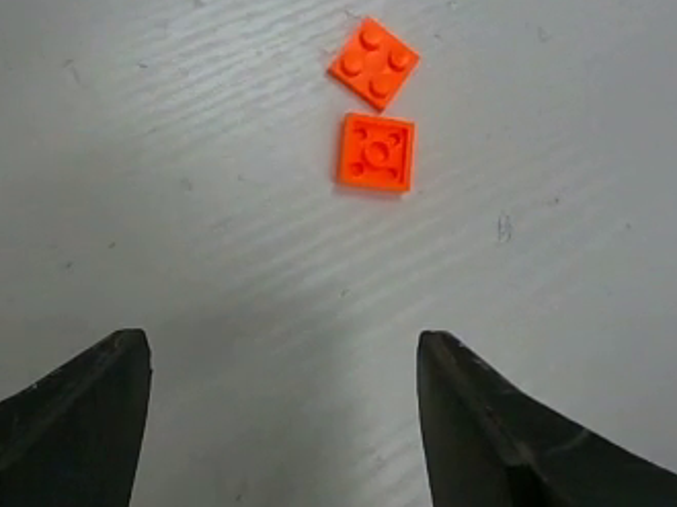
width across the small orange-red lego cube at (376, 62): 1.5 cm
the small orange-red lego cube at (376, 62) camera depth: 18.3 cm
